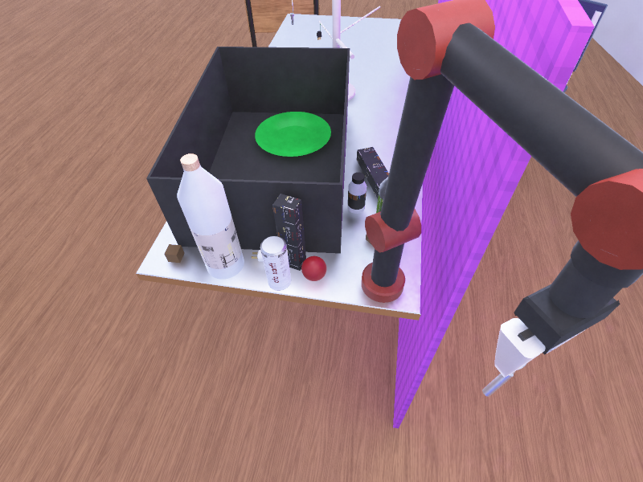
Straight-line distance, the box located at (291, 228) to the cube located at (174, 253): 0.31 m.
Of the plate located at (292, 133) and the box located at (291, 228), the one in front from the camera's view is the box.
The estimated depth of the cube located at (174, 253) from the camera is 0.91 m.
